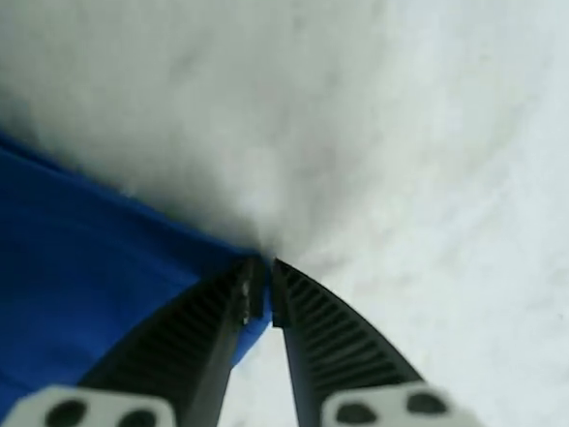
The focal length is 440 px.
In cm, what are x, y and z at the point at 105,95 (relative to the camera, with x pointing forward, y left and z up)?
(10.4, 4.2, 2.8)

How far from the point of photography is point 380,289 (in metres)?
0.130

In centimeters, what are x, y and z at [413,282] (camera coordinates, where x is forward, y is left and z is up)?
(12.8, -3.8, -2.0)

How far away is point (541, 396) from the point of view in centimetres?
14.8

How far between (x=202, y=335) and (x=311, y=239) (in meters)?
0.041

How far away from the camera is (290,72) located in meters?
0.098

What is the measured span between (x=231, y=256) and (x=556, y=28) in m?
0.094

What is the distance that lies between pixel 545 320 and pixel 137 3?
0.139m

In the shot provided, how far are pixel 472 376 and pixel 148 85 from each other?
13.3 cm

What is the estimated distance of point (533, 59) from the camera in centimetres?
9.3

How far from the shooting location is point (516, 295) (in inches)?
5.03

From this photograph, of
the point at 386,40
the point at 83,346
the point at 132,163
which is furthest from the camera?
the point at 83,346

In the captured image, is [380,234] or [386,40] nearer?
[386,40]

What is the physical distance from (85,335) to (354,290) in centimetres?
8.6

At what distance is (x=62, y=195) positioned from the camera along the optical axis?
0.379ft

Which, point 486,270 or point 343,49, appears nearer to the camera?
point 343,49

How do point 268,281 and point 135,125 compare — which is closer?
point 135,125

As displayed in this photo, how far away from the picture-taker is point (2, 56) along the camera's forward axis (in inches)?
3.96

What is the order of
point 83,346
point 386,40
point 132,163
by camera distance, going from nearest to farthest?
1. point 386,40
2. point 132,163
3. point 83,346

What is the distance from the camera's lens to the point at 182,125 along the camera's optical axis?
0.107 m

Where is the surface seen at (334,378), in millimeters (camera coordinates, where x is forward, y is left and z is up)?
(87, -10, -33)

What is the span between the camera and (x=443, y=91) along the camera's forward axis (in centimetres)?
9.8

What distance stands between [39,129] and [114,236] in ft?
0.109
